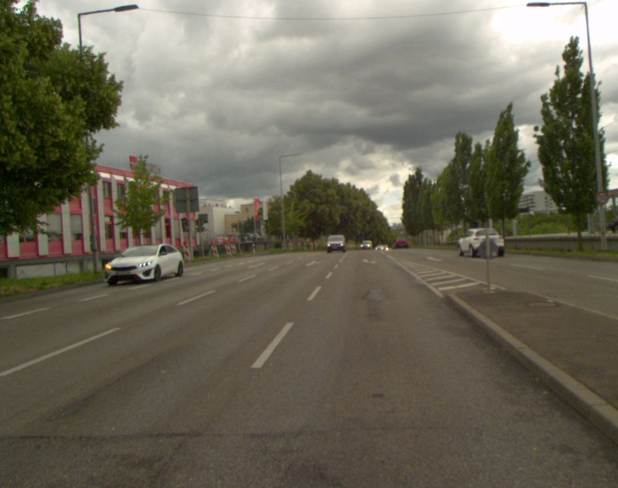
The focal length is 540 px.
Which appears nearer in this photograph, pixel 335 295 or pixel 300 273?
pixel 335 295

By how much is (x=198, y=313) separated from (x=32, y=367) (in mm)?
4329

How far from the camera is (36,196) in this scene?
18801 mm

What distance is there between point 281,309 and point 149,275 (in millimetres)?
9428

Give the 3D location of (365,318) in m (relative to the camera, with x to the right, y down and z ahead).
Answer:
(1.14, 1.39, 10.06)

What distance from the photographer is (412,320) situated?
959 centimetres

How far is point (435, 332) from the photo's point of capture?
8424mm

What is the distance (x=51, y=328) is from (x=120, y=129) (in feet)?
34.6

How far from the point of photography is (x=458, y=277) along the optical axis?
1713cm

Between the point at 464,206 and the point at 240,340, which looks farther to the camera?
the point at 464,206

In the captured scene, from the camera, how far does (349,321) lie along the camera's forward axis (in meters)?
9.80

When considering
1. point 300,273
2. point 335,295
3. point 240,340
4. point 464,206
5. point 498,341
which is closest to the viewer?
point 498,341

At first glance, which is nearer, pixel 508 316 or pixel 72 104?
pixel 508 316

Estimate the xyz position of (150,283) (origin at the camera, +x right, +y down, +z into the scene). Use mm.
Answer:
(-5676, 1464, 20579)

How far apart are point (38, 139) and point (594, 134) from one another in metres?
22.8

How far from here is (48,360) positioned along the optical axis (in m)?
7.96

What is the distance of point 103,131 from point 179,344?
42.8 feet

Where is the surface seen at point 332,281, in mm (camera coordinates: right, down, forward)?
(919, 1220, 18008)

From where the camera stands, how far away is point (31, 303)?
16490 millimetres

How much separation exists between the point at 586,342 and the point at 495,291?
6586 millimetres

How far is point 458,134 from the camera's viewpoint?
4741 centimetres

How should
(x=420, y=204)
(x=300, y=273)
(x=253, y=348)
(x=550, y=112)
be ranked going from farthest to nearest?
(x=420, y=204)
(x=550, y=112)
(x=300, y=273)
(x=253, y=348)

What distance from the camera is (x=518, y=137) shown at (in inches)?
1395
